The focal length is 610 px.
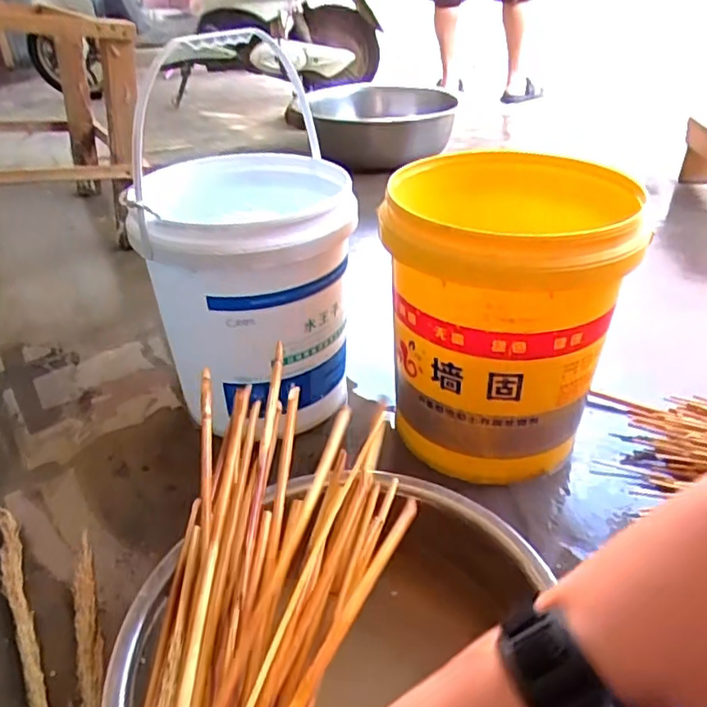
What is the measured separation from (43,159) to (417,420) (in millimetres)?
1774

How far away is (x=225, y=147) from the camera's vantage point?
2078 millimetres

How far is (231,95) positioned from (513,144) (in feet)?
3.792

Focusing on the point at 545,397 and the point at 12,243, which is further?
the point at 12,243

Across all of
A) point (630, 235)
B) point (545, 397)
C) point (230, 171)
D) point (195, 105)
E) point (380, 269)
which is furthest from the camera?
point (195, 105)

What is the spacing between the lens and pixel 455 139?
2008mm

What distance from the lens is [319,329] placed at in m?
0.815

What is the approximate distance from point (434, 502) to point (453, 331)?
7.51 inches

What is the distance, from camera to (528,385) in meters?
0.706

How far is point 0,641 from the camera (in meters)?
0.637

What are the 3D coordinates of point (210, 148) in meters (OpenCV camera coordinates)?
(-0.482, -0.690, 2.048)

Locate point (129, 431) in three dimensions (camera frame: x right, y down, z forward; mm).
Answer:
(-335, 116, 908)

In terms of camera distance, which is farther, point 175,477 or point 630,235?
point 175,477

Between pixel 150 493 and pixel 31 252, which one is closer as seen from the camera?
pixel 150 493

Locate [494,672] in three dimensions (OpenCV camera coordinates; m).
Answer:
(0.066, 0.149, 0.284)

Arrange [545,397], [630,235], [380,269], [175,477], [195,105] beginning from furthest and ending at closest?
[195,105]
[380,269]
[175,477]
[545,397]
[630,235]

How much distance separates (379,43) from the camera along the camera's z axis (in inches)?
94.26

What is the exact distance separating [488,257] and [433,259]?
0.058 metres

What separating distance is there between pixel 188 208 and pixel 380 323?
79.9 cm

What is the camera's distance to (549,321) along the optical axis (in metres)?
0.653

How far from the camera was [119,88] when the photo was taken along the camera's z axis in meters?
1.335

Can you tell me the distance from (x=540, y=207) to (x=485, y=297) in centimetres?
34.9

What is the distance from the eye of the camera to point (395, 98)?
207.0cm
